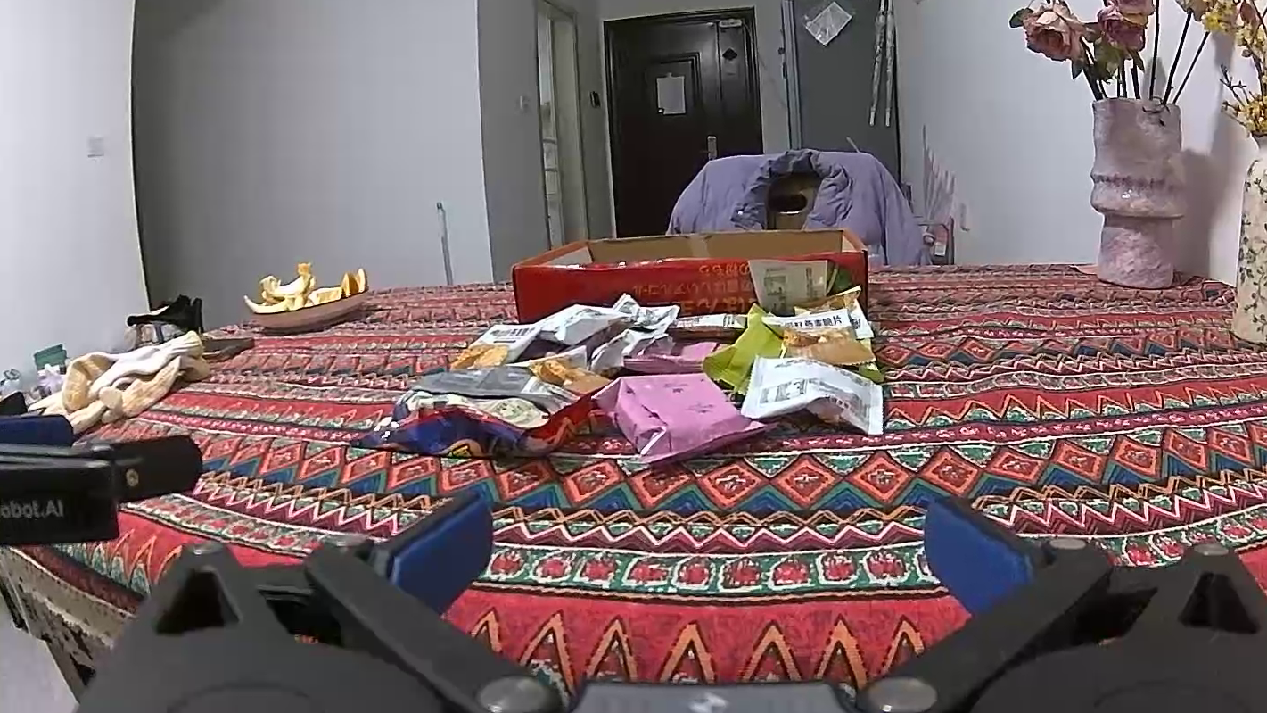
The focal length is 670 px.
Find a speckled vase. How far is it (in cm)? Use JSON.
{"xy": [1137, 173], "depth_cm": 66.5}
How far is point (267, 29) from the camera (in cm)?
280.5
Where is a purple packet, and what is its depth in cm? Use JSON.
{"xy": [681, 415], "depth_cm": 35.1}
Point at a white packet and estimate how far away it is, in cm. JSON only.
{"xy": [780, 383], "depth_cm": 38.7}
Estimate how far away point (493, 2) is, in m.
2.897
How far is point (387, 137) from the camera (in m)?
2.912
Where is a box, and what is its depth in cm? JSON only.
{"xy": [701, 274], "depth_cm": 57.9}
